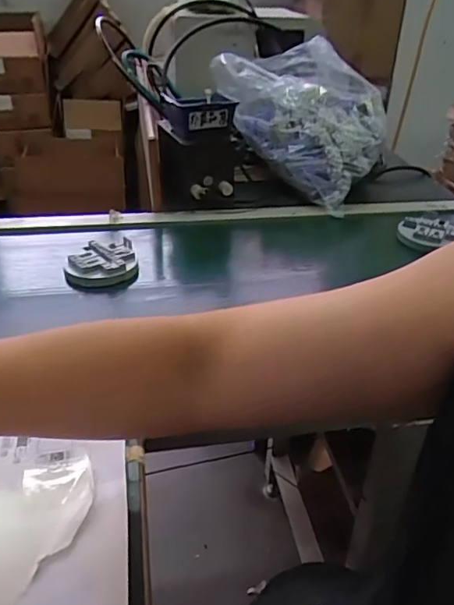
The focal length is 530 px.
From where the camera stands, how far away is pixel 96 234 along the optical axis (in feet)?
2.896

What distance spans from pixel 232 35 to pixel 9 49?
1.484 metres

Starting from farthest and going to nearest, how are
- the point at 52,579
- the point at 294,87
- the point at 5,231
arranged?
1. the point at 294,87
2. the point at 5,231
3. the point at 52,579

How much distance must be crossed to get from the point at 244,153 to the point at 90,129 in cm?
169.8

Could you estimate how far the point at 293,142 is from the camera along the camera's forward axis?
0.980 meters

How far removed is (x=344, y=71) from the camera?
1075 millimetres

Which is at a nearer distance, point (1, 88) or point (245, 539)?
point (245, 539)

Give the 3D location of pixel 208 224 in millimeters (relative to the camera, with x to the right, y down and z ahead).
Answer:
(-32, -134, 923)

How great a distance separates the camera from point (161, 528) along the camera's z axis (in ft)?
4.071

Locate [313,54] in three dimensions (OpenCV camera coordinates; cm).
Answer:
(17.6, -50.1, 106.9)

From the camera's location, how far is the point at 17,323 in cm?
100.8

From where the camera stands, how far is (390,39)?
8.050ft

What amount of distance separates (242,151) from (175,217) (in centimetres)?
31.9

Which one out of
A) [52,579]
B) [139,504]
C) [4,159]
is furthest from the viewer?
[4,159]

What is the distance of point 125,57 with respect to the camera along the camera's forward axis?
1.188m

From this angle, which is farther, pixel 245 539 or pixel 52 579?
pixel 245 539

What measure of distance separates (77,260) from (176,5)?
0.844 m

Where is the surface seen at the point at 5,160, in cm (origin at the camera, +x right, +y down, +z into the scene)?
(-94.2, -60.5, 229.1)

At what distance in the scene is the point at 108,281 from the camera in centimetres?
73.5

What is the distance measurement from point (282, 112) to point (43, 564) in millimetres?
842

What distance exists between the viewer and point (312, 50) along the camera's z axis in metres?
1.078

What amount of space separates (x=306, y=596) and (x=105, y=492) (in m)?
0.199

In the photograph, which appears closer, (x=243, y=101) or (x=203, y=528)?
(x=243, y=101)
